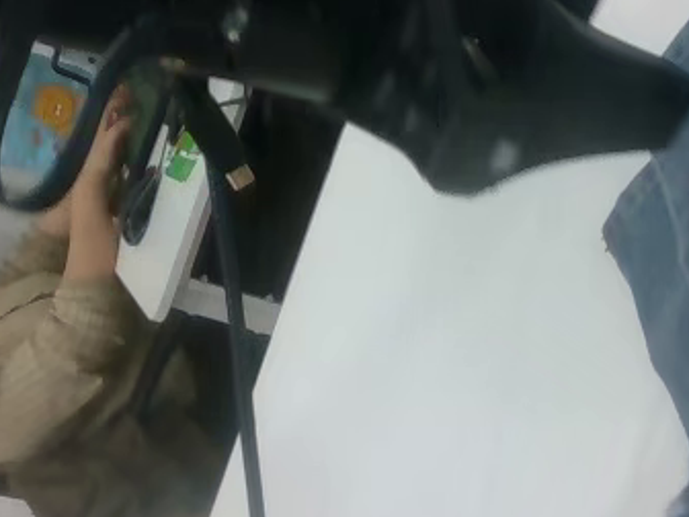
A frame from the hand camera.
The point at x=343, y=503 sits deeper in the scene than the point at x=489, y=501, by 13 cm.
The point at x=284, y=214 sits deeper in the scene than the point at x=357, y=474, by 115 cm.
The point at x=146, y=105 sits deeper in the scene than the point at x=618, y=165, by 156 cm.
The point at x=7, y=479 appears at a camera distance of 202 cm.
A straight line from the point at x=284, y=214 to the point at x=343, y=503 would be 116 cm long.
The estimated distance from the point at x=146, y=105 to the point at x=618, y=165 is 164 cm.
